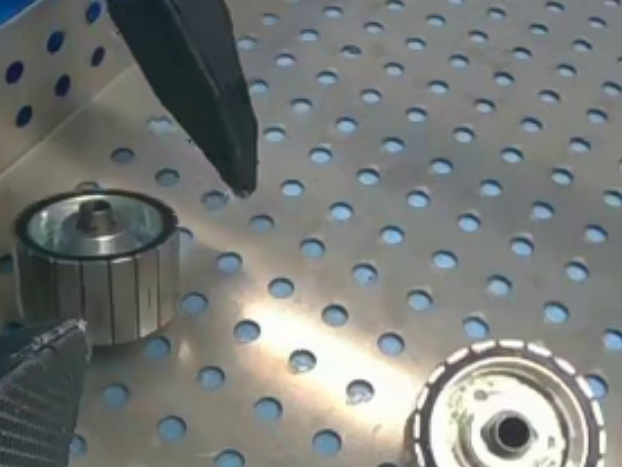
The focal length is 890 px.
Straight-line distance, the surface at (474, 288) to the surface at (414, 129): 2.4 inches.
The nearer to the camera, of the surface at (207, 113) and the surface at (591, 16), is the surface at (207, 113).
The surface at (414, 129) lies at roughly 10.8 inches from the camera.
Going straight from the surface at (465, 427) to the surface at (587, 266) covers 3.3 inches.
